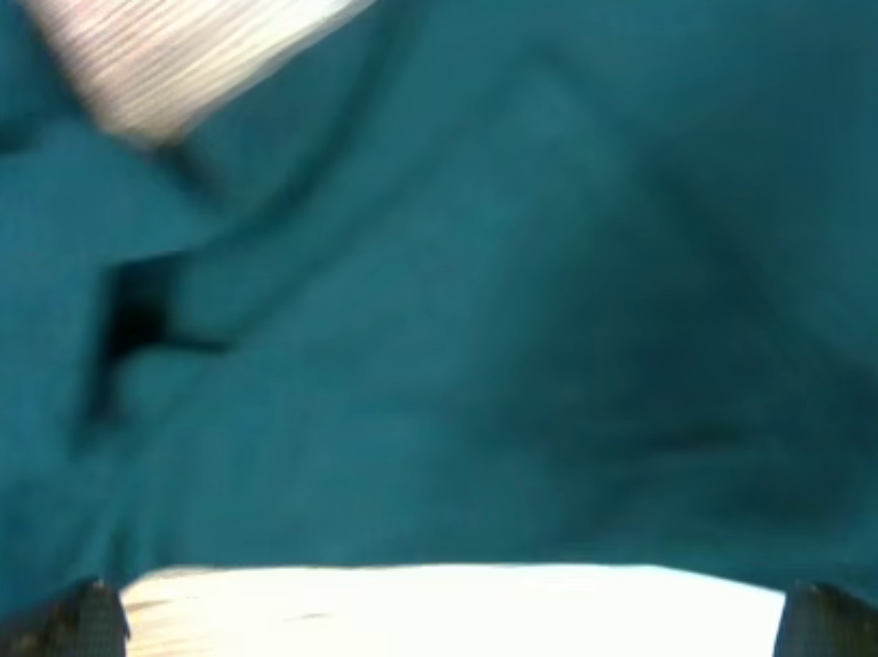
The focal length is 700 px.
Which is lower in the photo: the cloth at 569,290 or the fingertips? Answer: the fingertips
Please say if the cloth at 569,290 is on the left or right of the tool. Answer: right
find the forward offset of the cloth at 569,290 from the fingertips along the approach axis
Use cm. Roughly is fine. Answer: 18 cm
